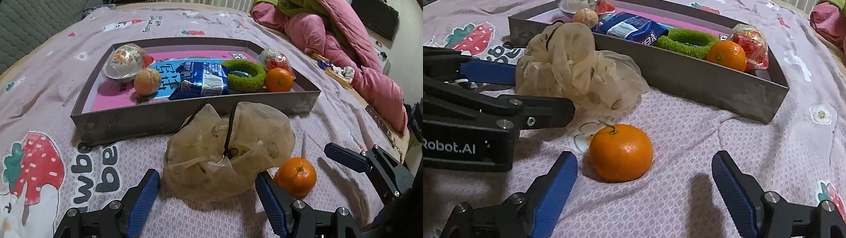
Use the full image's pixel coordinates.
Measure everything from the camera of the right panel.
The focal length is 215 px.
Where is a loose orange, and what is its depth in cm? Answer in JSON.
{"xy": [620, 152], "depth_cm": 11.2}
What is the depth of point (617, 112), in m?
0.14
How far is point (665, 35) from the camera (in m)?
0.23
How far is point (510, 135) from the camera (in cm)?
6.6
